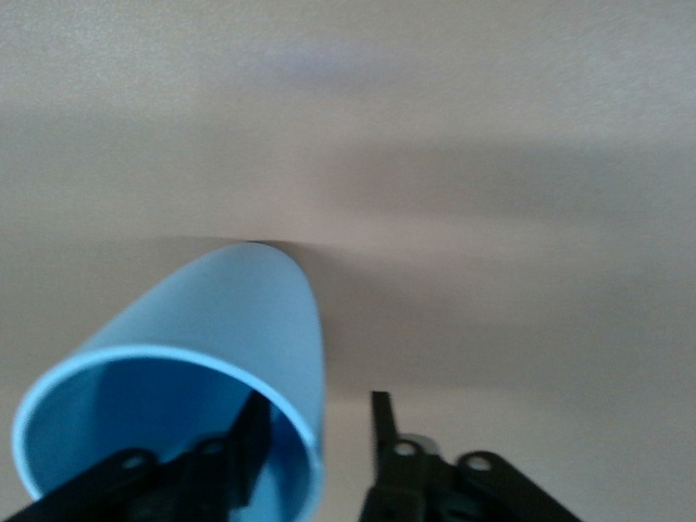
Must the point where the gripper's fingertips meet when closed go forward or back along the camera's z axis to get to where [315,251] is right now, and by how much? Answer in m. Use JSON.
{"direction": "forward", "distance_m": 0.035}

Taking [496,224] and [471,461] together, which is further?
[496,224]

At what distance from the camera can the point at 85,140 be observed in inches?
7.18

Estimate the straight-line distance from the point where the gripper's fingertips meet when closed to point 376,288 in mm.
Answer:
67

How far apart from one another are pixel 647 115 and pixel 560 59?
46mm

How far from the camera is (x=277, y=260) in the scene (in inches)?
7.10

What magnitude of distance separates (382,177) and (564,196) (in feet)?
0.272

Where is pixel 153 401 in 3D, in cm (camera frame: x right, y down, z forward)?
(-7.4, 5.2, 15.7)

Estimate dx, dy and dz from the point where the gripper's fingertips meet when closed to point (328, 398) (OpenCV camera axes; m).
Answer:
(-0.001, 0.014, 0.064)

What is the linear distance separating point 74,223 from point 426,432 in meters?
0.210

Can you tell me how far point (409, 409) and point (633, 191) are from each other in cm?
15.3

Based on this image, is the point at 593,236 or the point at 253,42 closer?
the point at 253,42

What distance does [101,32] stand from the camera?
168mm

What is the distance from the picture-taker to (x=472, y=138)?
0.591ft

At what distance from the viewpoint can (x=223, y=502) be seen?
8.9 cm

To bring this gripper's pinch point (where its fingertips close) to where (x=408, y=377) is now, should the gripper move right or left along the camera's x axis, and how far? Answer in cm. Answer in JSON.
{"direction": "right", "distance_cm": 4.1}

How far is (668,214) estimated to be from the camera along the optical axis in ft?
0.624

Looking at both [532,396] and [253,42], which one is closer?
[253,42]

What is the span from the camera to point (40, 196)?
0.191 m

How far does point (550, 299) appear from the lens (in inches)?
8.10

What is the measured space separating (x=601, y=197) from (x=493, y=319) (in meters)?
0.075

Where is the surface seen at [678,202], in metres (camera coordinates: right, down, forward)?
(0.148, -0.027, 0.188)

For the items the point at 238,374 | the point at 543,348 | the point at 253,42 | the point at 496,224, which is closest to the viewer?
the point at 238,374

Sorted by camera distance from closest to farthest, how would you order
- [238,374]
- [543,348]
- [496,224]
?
[238,374], [496,224], [543,348]

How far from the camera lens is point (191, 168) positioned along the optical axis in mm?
186

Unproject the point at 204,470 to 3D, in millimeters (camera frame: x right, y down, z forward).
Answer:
(-37, 53, 107)

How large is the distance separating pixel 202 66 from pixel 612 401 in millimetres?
262
